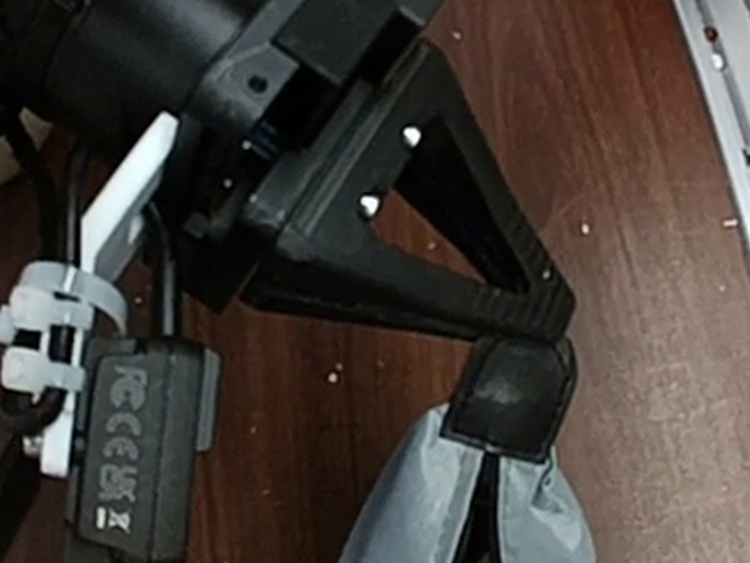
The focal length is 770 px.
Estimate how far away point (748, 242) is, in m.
0.33
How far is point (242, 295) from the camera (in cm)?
18.1
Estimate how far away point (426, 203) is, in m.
0.20
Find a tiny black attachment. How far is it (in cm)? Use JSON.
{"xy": [518, 384], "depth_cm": 19.3}
